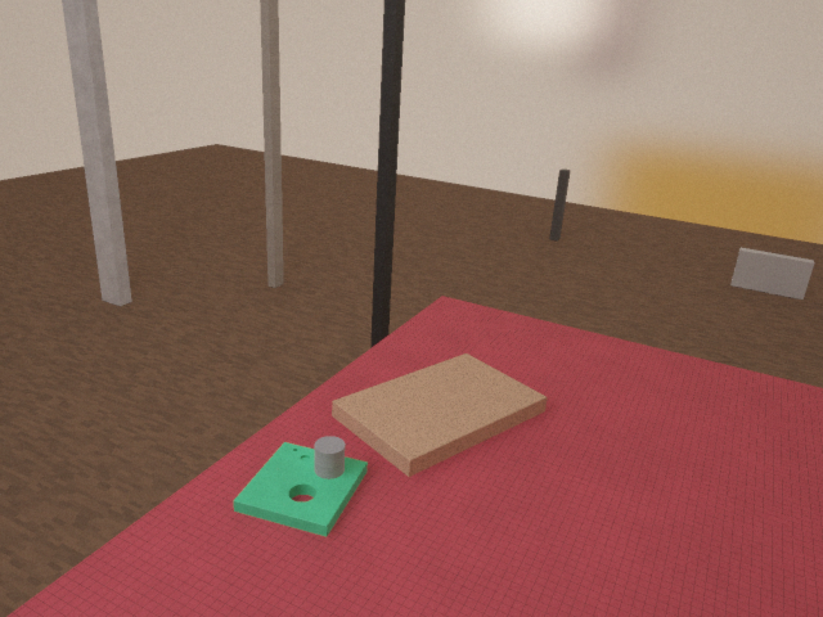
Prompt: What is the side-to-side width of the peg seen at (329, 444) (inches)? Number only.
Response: 1.2

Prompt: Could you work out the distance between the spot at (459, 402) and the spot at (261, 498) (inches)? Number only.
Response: 10.2

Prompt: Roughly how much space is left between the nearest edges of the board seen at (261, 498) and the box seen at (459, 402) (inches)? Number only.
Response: 1.1

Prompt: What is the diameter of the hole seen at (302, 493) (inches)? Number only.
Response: 1.0

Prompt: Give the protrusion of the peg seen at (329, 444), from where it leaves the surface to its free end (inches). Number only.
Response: 1.2

